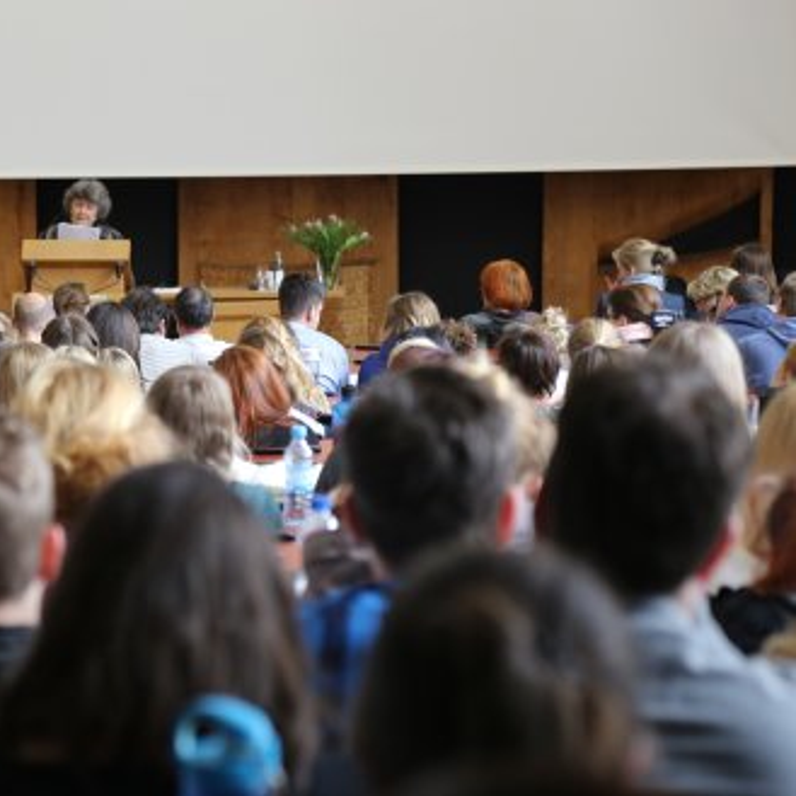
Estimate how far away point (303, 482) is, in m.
7.899
